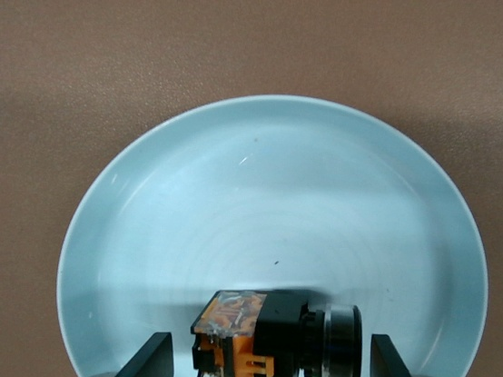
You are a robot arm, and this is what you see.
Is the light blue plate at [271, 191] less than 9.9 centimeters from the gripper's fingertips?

Yes

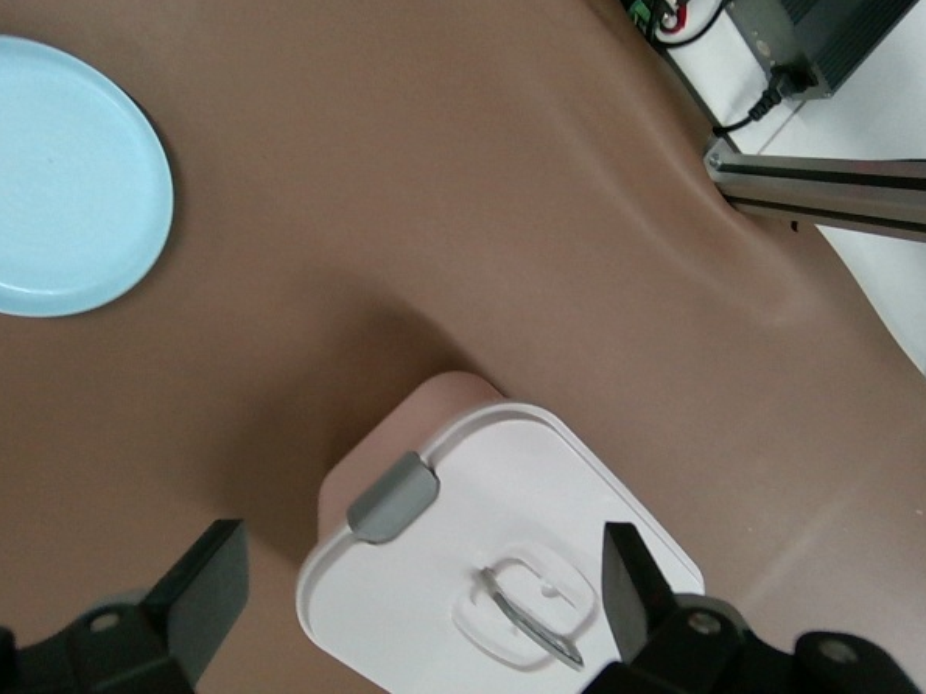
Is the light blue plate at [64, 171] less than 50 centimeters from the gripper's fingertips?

Yes

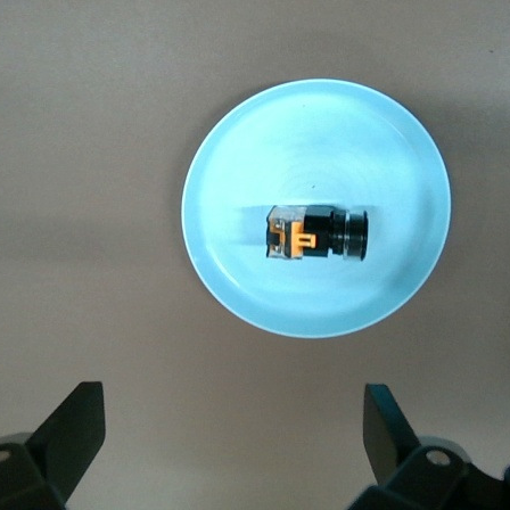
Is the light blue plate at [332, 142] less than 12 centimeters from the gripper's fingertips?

No

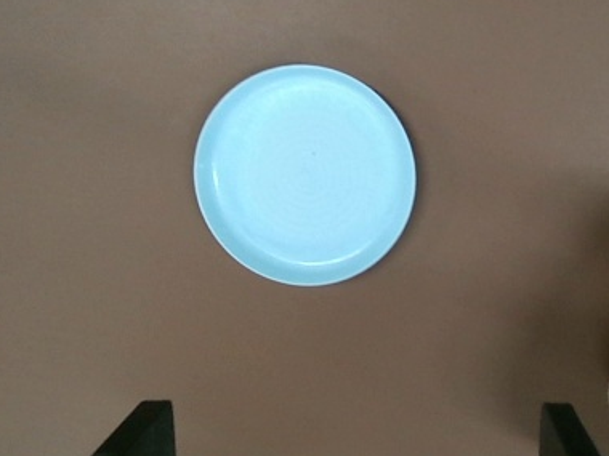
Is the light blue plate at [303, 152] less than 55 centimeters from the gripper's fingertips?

Yes

